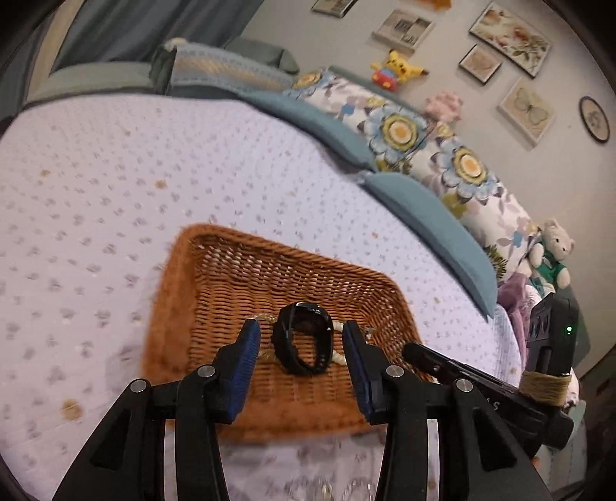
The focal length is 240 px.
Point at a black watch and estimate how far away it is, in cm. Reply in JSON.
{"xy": [308, 319], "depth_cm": 22.4}
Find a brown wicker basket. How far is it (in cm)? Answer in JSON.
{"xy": [223, 277], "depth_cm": 25.1}
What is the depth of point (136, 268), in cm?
21.1
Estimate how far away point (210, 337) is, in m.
0.203
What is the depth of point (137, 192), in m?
0.276
